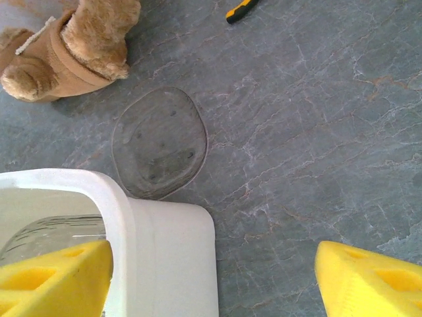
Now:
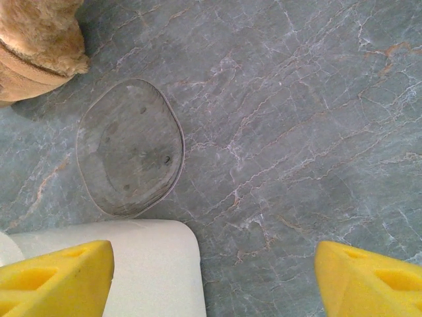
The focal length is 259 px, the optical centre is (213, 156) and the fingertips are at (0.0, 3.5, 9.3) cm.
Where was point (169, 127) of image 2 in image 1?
[195, 128]
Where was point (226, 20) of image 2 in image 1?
[249, 46]
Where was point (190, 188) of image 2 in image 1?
[208, 180]
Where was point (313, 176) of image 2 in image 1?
[312, 175]
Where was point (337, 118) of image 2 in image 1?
[334, 130]
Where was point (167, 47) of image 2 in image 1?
[198, 64]
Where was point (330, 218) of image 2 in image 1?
[323, 209]
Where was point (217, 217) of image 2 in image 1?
[230, 205]
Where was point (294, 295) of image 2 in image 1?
[289, 272]
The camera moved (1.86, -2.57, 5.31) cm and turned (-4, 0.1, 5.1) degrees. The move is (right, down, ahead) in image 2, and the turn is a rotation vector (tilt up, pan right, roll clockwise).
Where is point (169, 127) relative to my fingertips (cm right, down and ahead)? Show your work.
Same point in image 1: (195, 128)
Lens distortion: small
Without the rotation = (195, 128) rotated by (4, -0.1, -5.1) degrees = (191, 111)
Shift in x = 191 - 169 = 22 px
Pixels from centre = 191 - 213 = -22 px
Depth = (focal length * move right - pixels from centre * move ahead) / shift = (259 * 1.86 - (-22) * 5.31) / 22 = (481.74 - (-116.82)) / 22 = 598.56 / 22 = 27.2 cm
Right of the camera = (x - centre x) * depth / focal length = (169 - 213) * 27.2 / 259 = -4.6 cm
Down from the camera = (y - centre y) * depth / focal length = (127 - 156) * 27.2 / 259 = -3.0 cm
From the fingertips = (right, down, depth) - fingertips = (-4.6, -3.0, 27.2) - (0.0, 3.5, 9.3) = (-4.6, -6.5, 17.9) cm
If I closed now, would that point be between the fingertips? no
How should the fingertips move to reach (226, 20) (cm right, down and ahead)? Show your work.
Same point in image 1: (249, 46)
Lens distortion: small
Without the rotation = (249, 46) rotated by (4, -0.1, -5.1) degrees = (239, 21)
Shift in x = 239 - 226 = 13 px
Pixels from centre = 239 - 213 = 26 px
Depth = (focal length * move right - pixels from centre * move ahead) / shift = (259 * 1.86 - 26 * 5.31) / 13 = (481.74 - 138.06) / 13 = 343.68 / 13 = 26.4 cm
Right of the camera: about 1.3 cm
Down from the camera: about -14.0 cm
From the fingertips = (right, down, depth) - fingertips = (1.3, -14.0, 26.4) - (0.0, 3.5, 9.3) = (1.3, -17.5, 17.1) cm
If I closed now, would that point be between the fingertips? no
